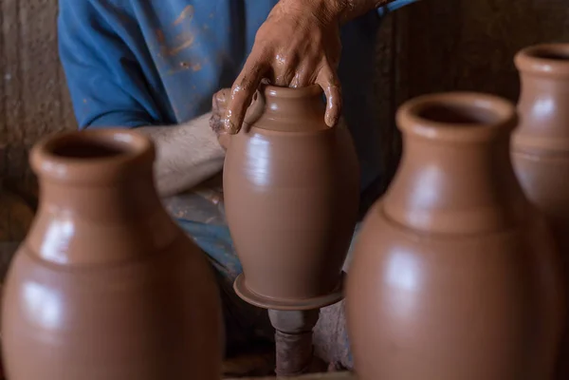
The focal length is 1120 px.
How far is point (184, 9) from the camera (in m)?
1.894
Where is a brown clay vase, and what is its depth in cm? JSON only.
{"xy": [290, 199], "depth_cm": 136.2}
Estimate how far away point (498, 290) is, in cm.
111.5
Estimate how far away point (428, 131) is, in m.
1.110
